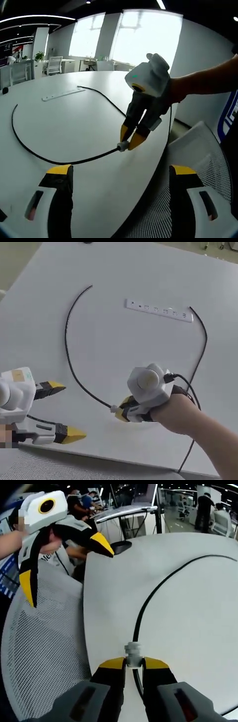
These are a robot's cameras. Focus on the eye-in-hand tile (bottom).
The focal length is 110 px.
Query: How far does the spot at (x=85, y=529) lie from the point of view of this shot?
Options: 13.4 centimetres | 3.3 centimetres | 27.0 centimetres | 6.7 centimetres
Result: 13.4 centimetres
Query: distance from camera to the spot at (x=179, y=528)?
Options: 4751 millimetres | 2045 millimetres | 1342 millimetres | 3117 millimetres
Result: 2045 millimetres
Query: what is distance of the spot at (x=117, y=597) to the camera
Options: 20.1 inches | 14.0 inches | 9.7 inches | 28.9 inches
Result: 9.7 inches
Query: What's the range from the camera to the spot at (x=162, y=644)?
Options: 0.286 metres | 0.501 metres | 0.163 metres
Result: 0.163 metres
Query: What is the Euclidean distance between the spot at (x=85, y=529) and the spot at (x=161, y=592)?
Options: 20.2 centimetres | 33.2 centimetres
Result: 20.2 centimetres
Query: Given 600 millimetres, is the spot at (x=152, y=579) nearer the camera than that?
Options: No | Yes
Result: Yes
